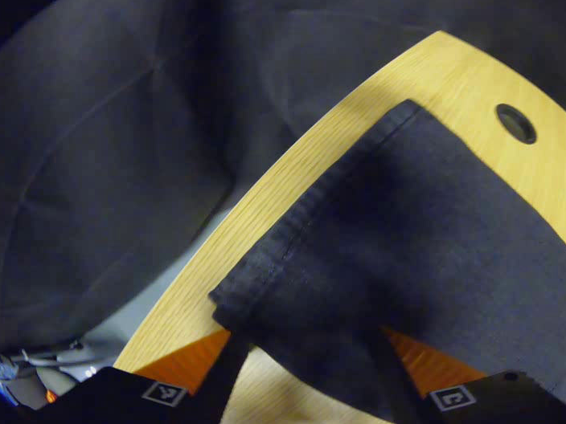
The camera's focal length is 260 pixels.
does the camera sit more than 60 cm from point [216, 95]
Return a boolean.
False
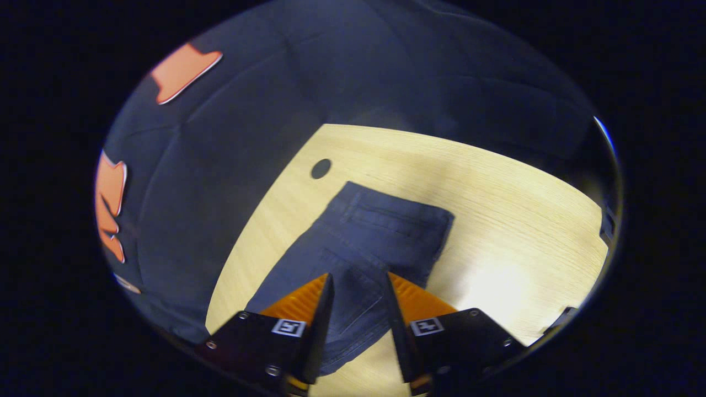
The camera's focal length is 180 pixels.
does the camera sit more than 10 cm from point [252, 282]
Return a boolean.
True
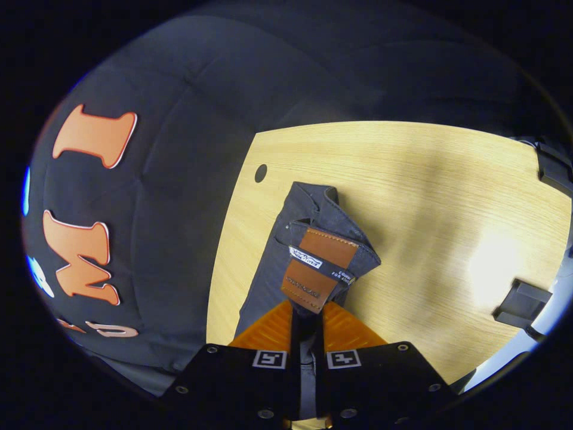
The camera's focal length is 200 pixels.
does the camera sit more than 49 cm from the pale wooden table at [427, 197]
Return a boolean.
False
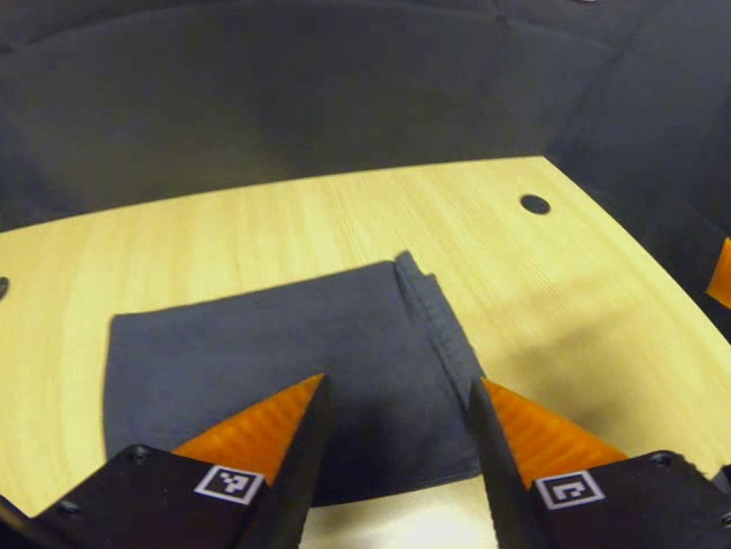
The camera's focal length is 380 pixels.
does the camera sit more than 20 cm from the light wooden table at [200, 238]
Return a boolean.
True
